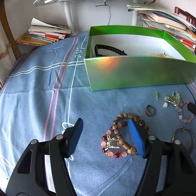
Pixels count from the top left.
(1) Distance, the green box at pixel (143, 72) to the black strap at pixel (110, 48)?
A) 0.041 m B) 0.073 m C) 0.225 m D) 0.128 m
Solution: D)
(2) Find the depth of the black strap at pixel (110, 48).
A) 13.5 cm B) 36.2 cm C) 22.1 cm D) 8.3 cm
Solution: C)
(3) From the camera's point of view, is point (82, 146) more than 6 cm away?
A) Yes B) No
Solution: A)
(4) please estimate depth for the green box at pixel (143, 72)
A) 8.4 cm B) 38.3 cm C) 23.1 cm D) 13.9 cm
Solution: D)
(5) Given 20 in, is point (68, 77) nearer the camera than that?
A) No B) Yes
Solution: B)
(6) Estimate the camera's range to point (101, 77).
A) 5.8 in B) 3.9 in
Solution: A)
